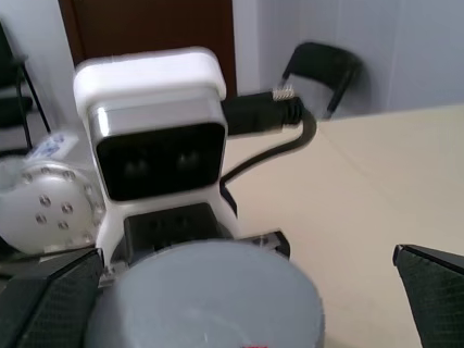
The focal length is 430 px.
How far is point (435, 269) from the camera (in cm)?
8.6
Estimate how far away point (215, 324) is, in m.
0.080
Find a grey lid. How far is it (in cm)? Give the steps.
Location: (197, 302)
Endpoints: (86, 344), (322, 344)
Apparent span = 322 − 86 = 236 px
Physical span ≈ 4.5 cm
Distance = focal length × physical span / apparent span = 430 × 4.5 / 236 = 8.2 cm
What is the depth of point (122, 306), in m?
0.089
